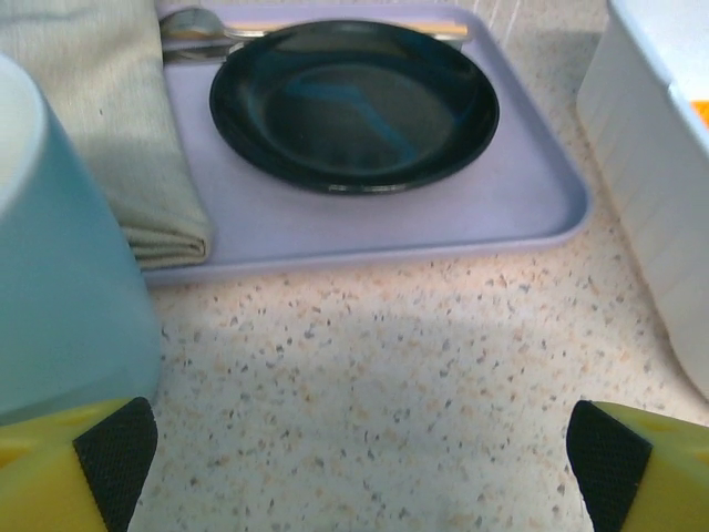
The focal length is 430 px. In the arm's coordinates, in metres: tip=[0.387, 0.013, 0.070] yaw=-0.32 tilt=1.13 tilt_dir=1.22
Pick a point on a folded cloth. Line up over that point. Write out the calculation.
Folded cloth: at (100, 122)
Where the gripper would land: (348, 480)
Offset right in the picture ≈ -0.124 m
Offset up in the picture ≈ 0.148 m
Picture right, in the arm's axes = (cos(yaw), sin(yaw)) = (cos(-0.32), sin(-0.32)) = (0.949, -0.315)
Picture up, in the arm's axes = (-sin(yaw), cos(yaw)) = (0.315, 0.949)
Move = offset right × picture right + offset up × picture up = -0.124 × (0.949, -0.315) + 0.148 × (0.315, 0.949) = (-0.071, 0.180) m
Goal = tip + move = (0.387, 0.013) + (-0.071, 0.180) = (0.316, 0.193) m
Distance to move = √((-0.071)² + 0.180²) = 0.193 m
Lined up to begin with (within 0.02 m)? 0.193 ≥ 0.02, so no
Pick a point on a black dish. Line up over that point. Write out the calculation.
Black dish: at (355, 104)
Where the gripper would land: (348, 480)
Offset right in the picture ≈ -0.002 m
Offset up in the picture ≈ 0.184 m
Picture right, in the arm's axes = (cos(yaw), sin(yaw)) = (cos(-0.32), sin(-0.32)) = (0.949, -0.315)
Picture up, in the arm's axes = (-sin(yaw), cos(yaw)) = (0.315, 0.949)
Move = offset right × picture right + offset up × picture up = -0.002 × (0.949, -0.315) + 0.184 × (0.315, 0.949) = (0.056, 0.175) m
Goal = tip + move = (0.387, 0.013) + (0.056, 0.175) = (0.443, 0.188) m
Distance to move = √(0.056² + 0.175²) = 0.184 m
Lined up to begin with (within 0.02 m)? 0.184 ≥ 0.02, so no
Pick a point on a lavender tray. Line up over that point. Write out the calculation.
Lavender tray: at (521, 222)
Where the gripper would land: (348, 480)
Offset right in the picture ≈ 0.078 m
Offset up in the picture ≈ 0.110 m
Picture right, in the arm's axes = (cos(yaw), sin(yaw)) = (cos(-0.32), sin(-0.32)) = (0.949, -0.315)
Picture up, in the arm's axes = (-sin(yaw), cos(yaw)) = (0.315, 0.949)
Move = offset right × picture right + offset up × picture up = 0.078 × (0.949, -0.315) + 0.110 × (0.315, 0.949) = (0.109, 0.080) m
Goal = tip + move = (0.387, 0.013) + (0.109, 0.080) = (0.496, 0.093) m
Distance to move = √(0.109² + 0.080²) = 0.135 m
Lined up to begin with (within 0.02 m)? 0.135 ≥ 0.02, so no
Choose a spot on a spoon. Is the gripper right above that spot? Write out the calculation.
Spoon: at (199, 21)
Where the gripper would land: (348, 480)
Offset right in the picture ≈ -0.101 m
Offset up in the picture ≈ 0.254 m
Picture right, in the arm's axes = (cos(yaw), sin(yaw)) = (cos(-0.32), sin(-0.32)) = (0.949, -0.315)
Picture up, in the arm's axes = (-sin(yaw), cos(yaw)) = (0.315, 0.949)
Move = offset right × picture right + offset up × picture up = -0.101 × (0.949, -0.315) + 0.254 × (0.315, 0.949) = (-0.016, 0.273) m
Goal = tip + move = (0.387, 0.013) + (-0.016, 0.273) = (0.371, 0.286) m
Distance to move = √((-0.016)² + 0.273²) = 0.273 m
Lined up (within 0.02 m)? 0.273 ≥ 0.02, so no
